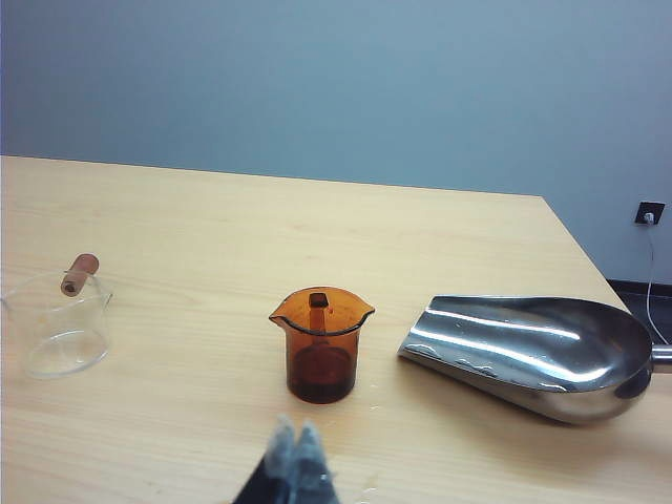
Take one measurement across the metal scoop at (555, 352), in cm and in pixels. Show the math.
Real size ≈ 16.2 cm
Endpoints: (430, 303), (645, 387)
Size in the image = sqrt((645 - 430)^2 + (387 - 303)^2) = 231 px
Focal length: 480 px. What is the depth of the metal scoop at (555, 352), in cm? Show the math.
Distance from the camera = focal length * real size / size in the image = 480 * 16.2 / 231 = 33.7 cm
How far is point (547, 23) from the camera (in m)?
1.613
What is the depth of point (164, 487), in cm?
26.5
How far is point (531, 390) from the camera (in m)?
0.297
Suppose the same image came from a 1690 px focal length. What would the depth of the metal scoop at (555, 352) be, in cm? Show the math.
Distance from the camera = focal length * real size / size in the image = 1690 * 16.2 / 231 = 118.5 cm
